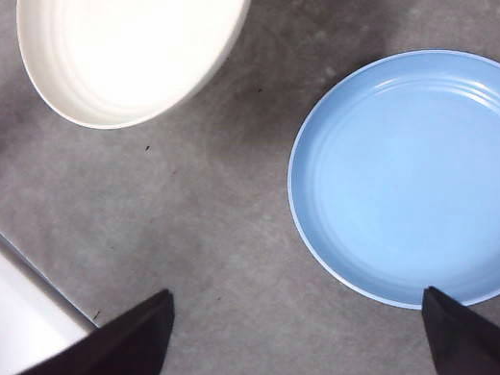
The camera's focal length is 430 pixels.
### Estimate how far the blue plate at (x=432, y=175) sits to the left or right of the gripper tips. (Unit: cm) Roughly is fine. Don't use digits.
right ten centimetres

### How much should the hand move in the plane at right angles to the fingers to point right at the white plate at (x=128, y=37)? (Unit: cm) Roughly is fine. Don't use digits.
left twelve centimetres, up seven centimetres

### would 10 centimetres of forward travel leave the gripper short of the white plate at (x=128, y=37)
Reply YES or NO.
YES

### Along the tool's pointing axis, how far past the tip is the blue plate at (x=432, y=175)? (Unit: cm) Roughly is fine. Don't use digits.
twenty-one centimetres

